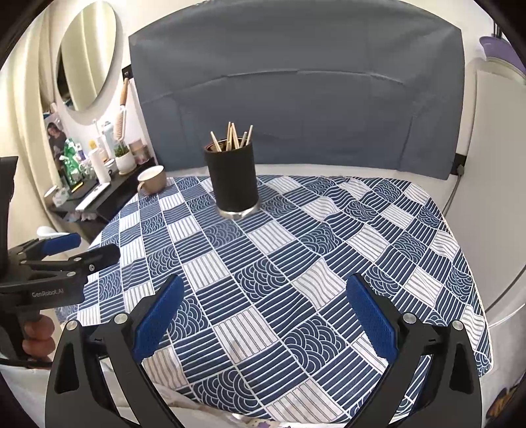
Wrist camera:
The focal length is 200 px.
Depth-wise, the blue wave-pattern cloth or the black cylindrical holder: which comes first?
The blue wave-pattern cloth.
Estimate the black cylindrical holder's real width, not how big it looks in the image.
4.0 inches.
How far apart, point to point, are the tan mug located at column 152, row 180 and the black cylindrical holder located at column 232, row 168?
13.5 inches.
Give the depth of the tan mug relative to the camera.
22.8 inches.
